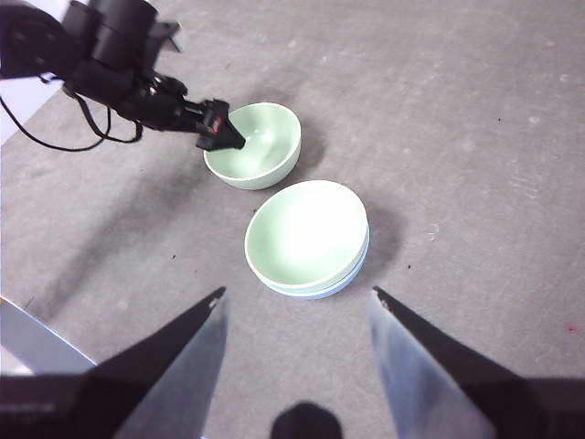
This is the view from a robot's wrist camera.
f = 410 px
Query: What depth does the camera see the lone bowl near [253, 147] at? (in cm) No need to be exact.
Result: Around 60 cm.
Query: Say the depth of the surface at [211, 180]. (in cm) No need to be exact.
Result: Around 60 cm.
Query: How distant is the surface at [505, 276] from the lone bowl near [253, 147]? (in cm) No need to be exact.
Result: Around 37 cm.
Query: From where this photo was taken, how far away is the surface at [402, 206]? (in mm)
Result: Around 499 mm.
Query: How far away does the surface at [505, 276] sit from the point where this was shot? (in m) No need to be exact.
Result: Around 0.43 m.
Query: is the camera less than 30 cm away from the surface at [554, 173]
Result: No.
